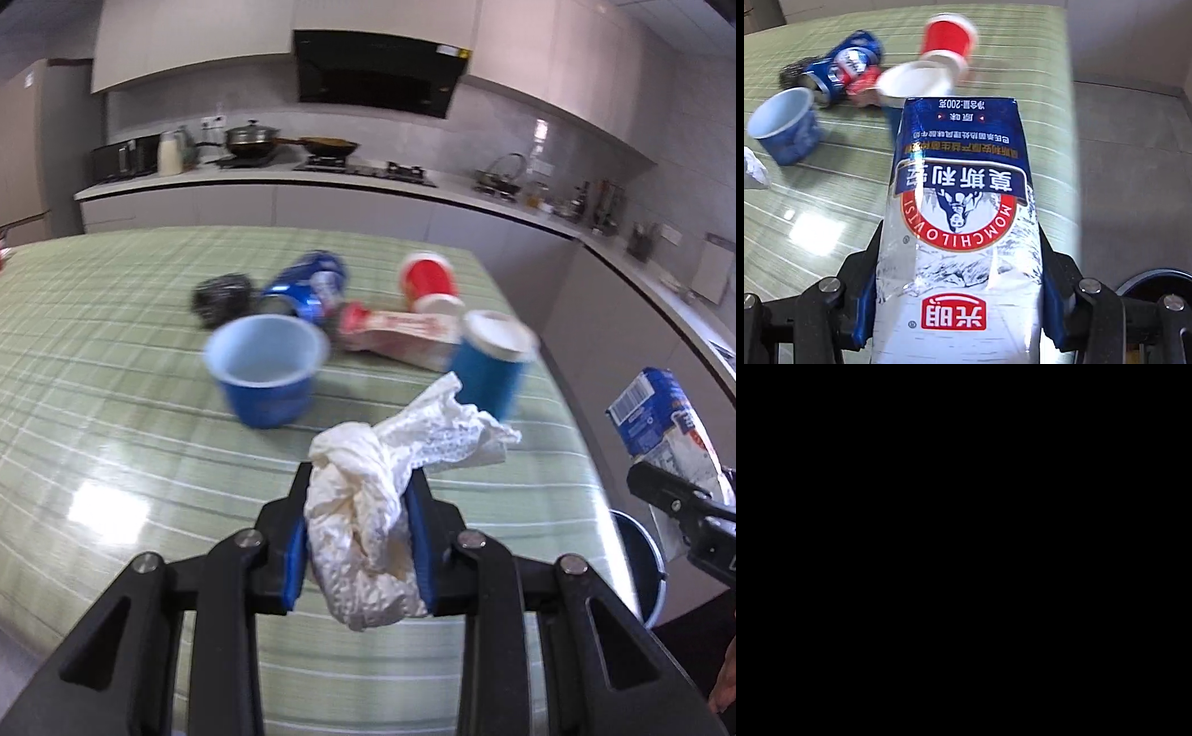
[INFO] the milk carton @ (959, 229) distance from lens: 8.7 cm
[INFO] sensor-to-point (970, 125) distance: 10.3 cm
[INFO] point (1065, 93) depth (from camera): 32.4 cm
[INFO] Euclidean distance point (1078, 1) to the milk carton @ (959, 229): 168.2 cm
[INFO] sensor-to-point (1184, 255) distance: 98.6 cm
[INFO] viewer distance to point (957, 32): 32.0 cm
[INFO] point (1078, 1) depth: 131.7 cm
[INFO] line length point (1184, 255) to point (813, 160): 132.9 cm
